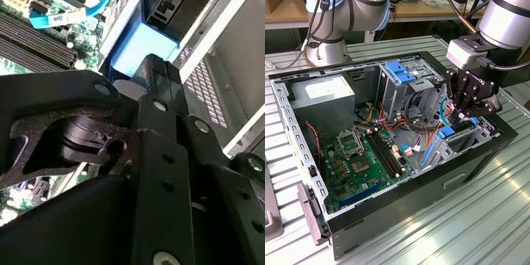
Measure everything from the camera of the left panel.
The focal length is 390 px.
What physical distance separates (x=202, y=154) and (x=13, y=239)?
66 mm

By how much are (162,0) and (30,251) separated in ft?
0.426

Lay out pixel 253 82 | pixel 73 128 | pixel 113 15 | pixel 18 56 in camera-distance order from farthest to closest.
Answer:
pixel 18 56 → pixel 253 82 → pixel 113 15 → pixel 73 128

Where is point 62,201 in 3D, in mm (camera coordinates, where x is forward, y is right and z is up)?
(78, -14, -14)

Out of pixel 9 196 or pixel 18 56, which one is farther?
pixel 9 196

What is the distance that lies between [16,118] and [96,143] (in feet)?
0.104

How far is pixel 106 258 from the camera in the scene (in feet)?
0.233

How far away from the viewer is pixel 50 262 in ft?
0.213

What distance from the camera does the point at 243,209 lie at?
0.297 ft

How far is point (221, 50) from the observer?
12.23 inches

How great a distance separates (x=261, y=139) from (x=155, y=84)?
0.240 feet

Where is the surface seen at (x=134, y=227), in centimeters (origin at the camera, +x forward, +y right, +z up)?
(7.1, 0.0, -1.7)

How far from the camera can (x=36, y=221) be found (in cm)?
7.1

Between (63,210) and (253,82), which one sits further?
(253,82)

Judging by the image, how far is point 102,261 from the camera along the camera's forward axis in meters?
0.070

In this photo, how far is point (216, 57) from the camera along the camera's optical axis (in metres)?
0.310

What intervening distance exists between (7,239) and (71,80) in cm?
5.5

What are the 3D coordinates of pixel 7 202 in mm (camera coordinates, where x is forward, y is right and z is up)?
(432, -139, -77)

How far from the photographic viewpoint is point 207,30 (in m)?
0.173

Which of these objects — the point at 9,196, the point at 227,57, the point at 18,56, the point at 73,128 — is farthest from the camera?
the point at 9,196

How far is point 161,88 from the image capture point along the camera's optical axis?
0.459ft

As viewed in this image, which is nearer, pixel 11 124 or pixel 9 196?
pixel 11 124
